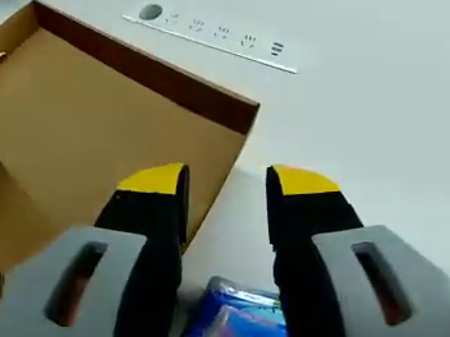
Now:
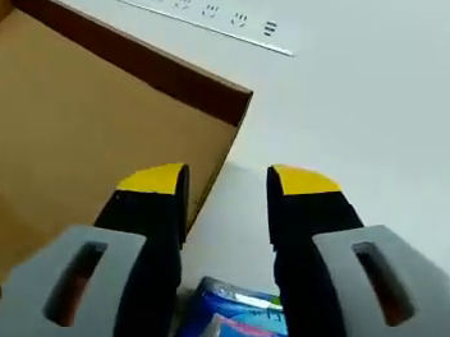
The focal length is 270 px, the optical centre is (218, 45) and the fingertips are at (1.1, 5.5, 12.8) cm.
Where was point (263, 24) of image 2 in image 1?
[271, 45]
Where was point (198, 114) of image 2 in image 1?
[209, 124]
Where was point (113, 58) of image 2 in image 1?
[135, 73]
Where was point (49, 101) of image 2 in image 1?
[75, 111]
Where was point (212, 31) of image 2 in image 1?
[223, 51]
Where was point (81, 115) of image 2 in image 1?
[105, 124]
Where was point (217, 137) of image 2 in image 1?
[226, 146]
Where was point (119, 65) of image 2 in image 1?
[140, 80]
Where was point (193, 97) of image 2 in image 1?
[204, 108]
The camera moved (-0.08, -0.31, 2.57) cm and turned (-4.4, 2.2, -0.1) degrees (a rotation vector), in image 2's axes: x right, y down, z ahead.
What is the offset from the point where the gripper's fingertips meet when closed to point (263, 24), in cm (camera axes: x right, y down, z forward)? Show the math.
In image 1: (271, 45)
Lens distortion: small
With the camera's turn undone = (271, 45) rotated by (4.4, -2.2, 0.1) degrees = (260, 24)
Shift in x = 260 − 263 = -3 px, too small to triangulate
Depth ≈ 35.4 cm
Right of the camera = (x − centre x) × depth / focal length = (263 − 218) × 35.4 / 270 = 5.9 cm
Down from the camera = (y − centre y) × depth / focal length = (24 − 45) × 35.4 / 270 = -2.8 cm
From the fingertips = (right, down, depth) − fingertips = (5.9, -2.8, 35.4) − (1.1, 5.5, 12.8) = (4.8, -8.3, 22.6) cm
Would the fingertips close on that exact spot? no
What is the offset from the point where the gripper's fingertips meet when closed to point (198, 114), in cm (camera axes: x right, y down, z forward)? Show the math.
In image 1: (209, 124)
Lens distortion: too large to triangulate
Depth ≈ 19.3 cm
Right of the camera ≈ -1.5 cm
Down from the camera ≈ 5.1 cm
From the fingertips = (right, down, depth) − fingertips = (-1.5, 5.1, 19.3) − (1.1, 5.5, 12.8) = (-2.6, -0.4, 6.5) cm
Would the fingertips close on that exact spot? no
